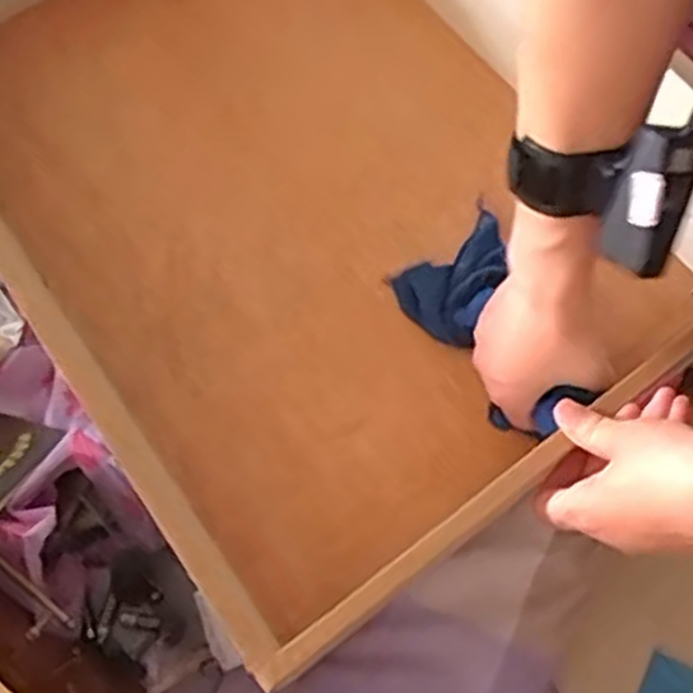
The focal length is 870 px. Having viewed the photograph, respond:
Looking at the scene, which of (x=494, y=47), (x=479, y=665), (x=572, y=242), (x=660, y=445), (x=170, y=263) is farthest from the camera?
(x=494, y=47)

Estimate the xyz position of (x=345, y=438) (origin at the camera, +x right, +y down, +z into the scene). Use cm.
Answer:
(0.0, 6.2, 59.9)

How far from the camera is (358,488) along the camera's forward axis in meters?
0.587

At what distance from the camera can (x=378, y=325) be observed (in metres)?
0.631

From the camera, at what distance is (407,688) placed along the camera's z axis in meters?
0.556

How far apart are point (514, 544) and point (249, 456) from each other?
0.186 m

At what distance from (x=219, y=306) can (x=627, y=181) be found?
323 mm

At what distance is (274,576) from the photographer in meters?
0.569

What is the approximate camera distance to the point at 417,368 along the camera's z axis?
2.030 ft

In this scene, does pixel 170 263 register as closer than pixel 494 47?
Yes

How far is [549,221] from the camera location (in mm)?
442

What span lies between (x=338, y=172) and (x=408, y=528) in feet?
0.889

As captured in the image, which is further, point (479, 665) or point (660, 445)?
point (479, 665)

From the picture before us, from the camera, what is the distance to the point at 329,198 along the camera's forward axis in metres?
0.660

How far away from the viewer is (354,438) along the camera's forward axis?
59.9 cm

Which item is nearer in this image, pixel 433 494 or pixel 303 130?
pixel 433 494

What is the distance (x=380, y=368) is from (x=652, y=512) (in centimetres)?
25.4

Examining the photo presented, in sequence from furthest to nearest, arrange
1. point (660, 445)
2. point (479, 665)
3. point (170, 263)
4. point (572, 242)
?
1. point (170, 263)
2. point (479, 665)
3. point (572, 242)
4. point (660, 445)

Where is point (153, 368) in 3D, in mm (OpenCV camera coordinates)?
(-134, 15, 613)

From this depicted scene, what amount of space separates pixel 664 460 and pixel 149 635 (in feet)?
1.186

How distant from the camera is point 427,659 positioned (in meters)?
0.561

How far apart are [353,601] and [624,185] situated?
24.4cm

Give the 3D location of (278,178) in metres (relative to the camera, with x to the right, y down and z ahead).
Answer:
(-0.052, -0.129, 0.662)
